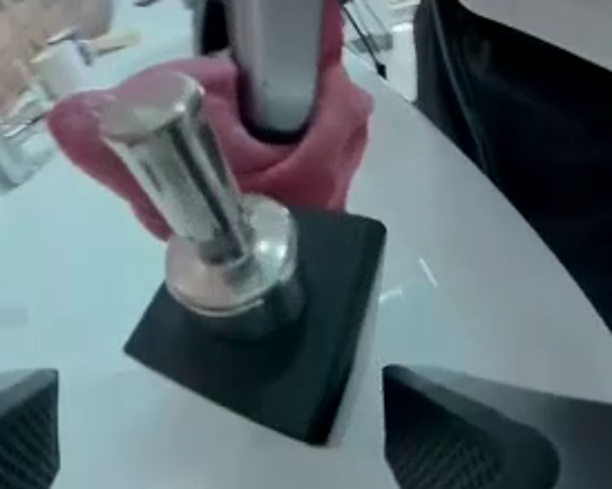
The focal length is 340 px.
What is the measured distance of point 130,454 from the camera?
0.184m

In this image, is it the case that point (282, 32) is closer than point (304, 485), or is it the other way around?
point (282, 32)

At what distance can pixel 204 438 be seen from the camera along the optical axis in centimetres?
18.8

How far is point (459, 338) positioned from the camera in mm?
193

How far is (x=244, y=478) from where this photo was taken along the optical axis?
171 millimetres

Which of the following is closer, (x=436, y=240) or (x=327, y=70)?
(x=327, y=70)

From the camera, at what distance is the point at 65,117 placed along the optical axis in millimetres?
80

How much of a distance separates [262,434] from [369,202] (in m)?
0.175

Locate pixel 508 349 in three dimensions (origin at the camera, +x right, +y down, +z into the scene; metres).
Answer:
(0.115, 0.060, 0.183)

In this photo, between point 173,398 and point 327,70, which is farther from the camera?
point 173,398

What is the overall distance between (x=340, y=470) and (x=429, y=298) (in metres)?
0.110

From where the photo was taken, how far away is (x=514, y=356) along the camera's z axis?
0.595ft

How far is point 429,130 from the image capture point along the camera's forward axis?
0.289 meters

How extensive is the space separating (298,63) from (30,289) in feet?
1.065

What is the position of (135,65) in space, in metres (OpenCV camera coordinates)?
(-0.325, -0.350, 0.543)

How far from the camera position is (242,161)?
0.103 metres

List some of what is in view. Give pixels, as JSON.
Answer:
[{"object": "soap dispenser", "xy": [228, 226]}]

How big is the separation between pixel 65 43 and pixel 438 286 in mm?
721
